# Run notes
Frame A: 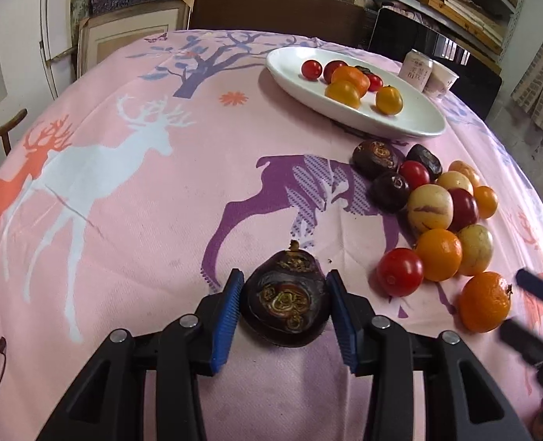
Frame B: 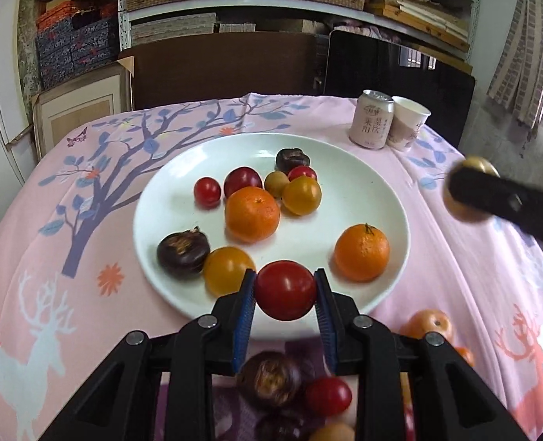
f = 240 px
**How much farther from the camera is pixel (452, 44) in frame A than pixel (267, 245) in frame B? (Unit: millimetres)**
1275 millimetres

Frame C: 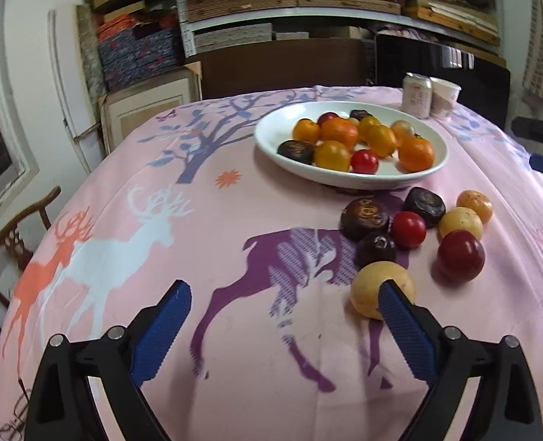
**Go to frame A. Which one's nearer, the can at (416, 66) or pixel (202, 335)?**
pixel (202, 335)

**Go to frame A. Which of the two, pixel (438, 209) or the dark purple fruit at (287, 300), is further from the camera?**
pixel (438, 209)

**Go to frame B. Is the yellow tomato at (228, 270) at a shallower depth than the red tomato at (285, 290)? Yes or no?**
no

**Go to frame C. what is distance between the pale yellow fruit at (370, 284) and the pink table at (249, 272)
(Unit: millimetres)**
about 90 millimetres

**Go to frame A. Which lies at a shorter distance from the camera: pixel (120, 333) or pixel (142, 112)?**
pixel (120, 333)

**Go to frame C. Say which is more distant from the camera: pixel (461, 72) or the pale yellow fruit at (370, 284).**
pixel (461, 72)

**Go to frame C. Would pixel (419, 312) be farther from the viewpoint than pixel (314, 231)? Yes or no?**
no

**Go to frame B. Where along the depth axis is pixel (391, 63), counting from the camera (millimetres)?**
about 827 millimetres

